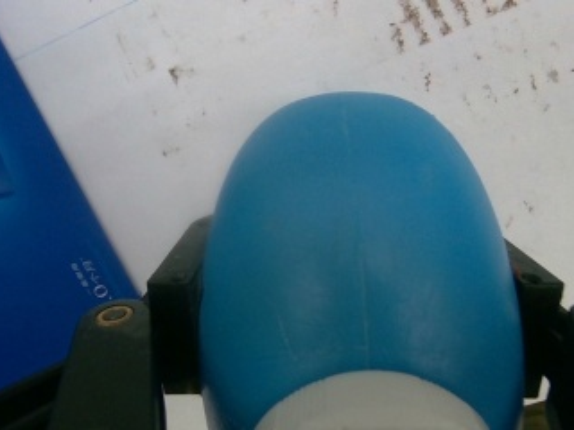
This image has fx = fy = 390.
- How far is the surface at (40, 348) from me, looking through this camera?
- 6.4 in
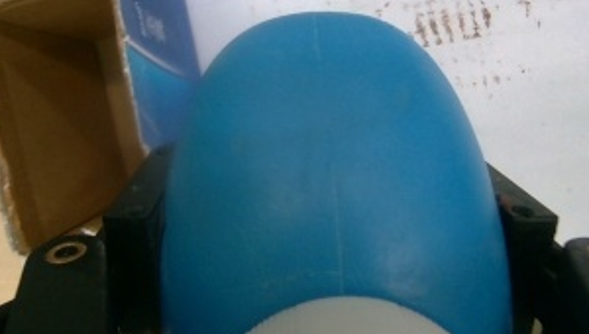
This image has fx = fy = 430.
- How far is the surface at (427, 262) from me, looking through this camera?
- 2.7 in
